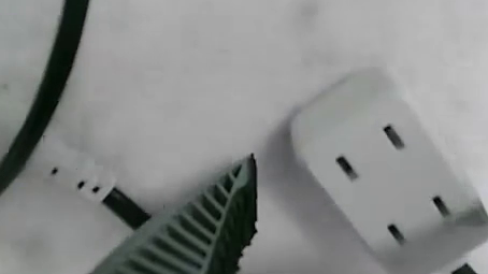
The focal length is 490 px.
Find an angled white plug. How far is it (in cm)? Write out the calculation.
Location: (416, 212)
Opposite edges: (344, 214), (434, 146)
Size in pixels = √((434 - 344)² + (214 - 146)²) = 113 px
Real size ≈ 2.7 cm
Depth = focal length × real size / size in pixels = 490 × 2.7 / 113 = 11.7 cm
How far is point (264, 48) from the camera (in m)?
0.110
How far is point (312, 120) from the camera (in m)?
0.115
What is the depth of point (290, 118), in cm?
11.6
